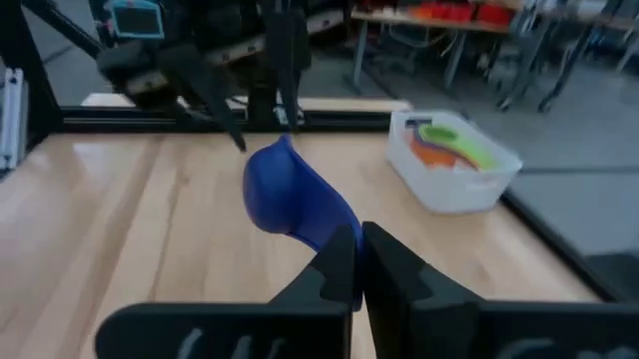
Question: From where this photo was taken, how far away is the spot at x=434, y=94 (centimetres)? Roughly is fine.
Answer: I'd say 343 centimetres.

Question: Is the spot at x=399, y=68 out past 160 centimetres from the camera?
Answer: yes

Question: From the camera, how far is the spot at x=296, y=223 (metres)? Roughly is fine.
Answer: Roughly 0.16 metres from the viewpoint.

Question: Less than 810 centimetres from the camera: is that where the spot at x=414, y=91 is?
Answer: yes

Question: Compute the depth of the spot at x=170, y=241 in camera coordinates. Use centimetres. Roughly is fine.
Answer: Roughly 37 centimetres from the viewpoint.

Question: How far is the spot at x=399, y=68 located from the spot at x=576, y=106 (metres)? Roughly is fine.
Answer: That's roughly 2.05 metres.

